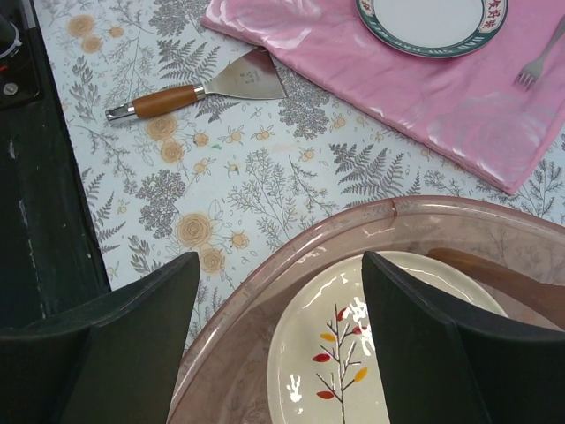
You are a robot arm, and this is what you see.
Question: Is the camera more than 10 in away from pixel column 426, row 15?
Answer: Yes.

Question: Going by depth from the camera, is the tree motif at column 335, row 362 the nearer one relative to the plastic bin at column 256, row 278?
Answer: No.

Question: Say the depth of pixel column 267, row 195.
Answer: Roughly 16.1 in.

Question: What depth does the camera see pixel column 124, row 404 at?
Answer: Roughly 3.2 in.

